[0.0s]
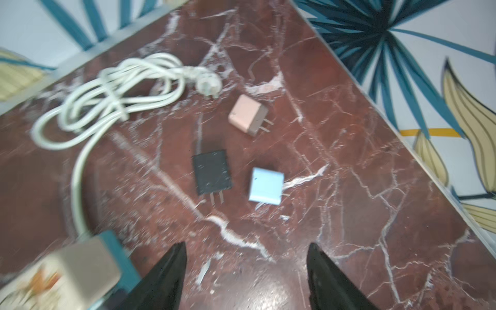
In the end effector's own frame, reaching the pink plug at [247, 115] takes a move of 0 centimetres to the right, 2 centimetres up and 18 centimetres forward.
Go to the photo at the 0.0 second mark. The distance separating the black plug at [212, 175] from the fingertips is 14 centimetres.
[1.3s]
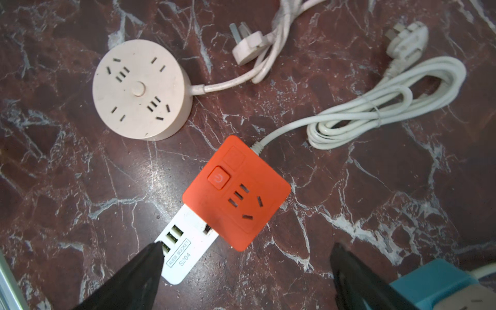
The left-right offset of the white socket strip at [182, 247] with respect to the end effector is 7 centimetres to the left.
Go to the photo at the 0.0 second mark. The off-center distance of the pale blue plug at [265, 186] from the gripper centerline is 3 centimetres to the right.
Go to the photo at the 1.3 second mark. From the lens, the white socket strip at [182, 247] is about 19 centimetres away.
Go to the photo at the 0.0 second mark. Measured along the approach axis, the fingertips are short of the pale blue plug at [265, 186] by 13 centimetres.
